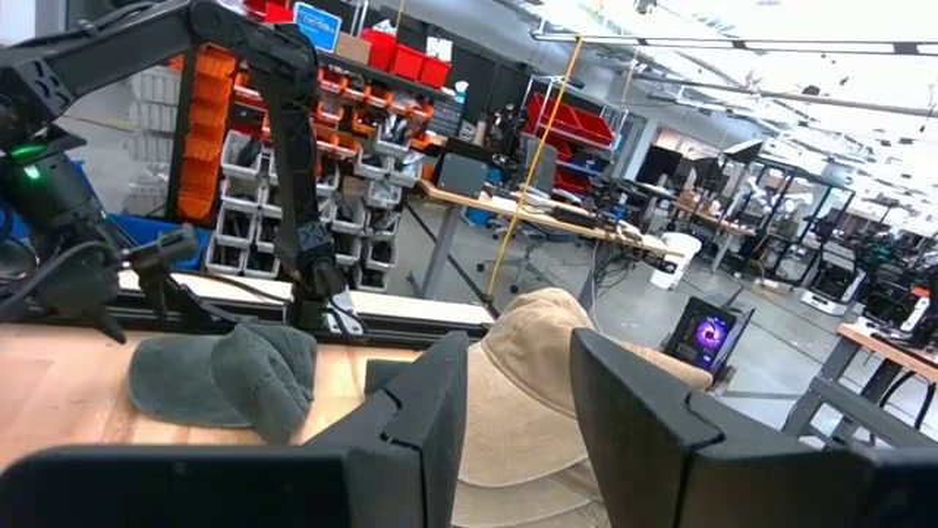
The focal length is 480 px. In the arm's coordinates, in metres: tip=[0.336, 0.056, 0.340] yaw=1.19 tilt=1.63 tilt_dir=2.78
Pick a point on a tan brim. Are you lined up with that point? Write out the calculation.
Tan brim: at (522, 445)
Where the gripper would land if lowered straight down: below the image
Offset right in the image ≈ 0.062 m
Offset up in the image ≈ 0.162 m
Image right, in the arm's axes = (cos(yaw), sin(yaw)) = (cos(1.19), sin(1.19)) = (0.372, 0.928)
Image up, in the arm's axes = (-sin(yaw), cos(yaw)) = (-0.928, 0.372)
Move = offset right × image right + offset up × image up = 0.062 × (0.372, 0.928) + 0.162 × (-0.928, 0.372) = (-0.127, 0.118) m
Target = tip + move = (0.336, 0.056) + (-0.127, 0.118) = (0.209, 0.174) m
Length of the move = √((-0.127)² + 0.118²) = 0.173 m
Lined up (within 0.02 m)? 0.173 ≥ 0.02, so no
